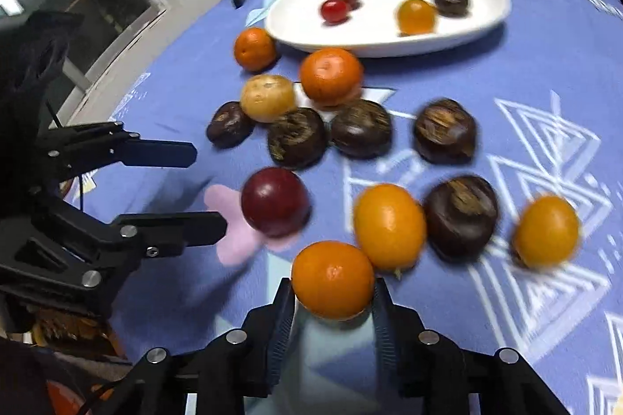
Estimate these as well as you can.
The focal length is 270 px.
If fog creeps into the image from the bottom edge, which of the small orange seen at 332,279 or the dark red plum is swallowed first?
the small orange
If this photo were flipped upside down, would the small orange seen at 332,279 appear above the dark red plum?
yes
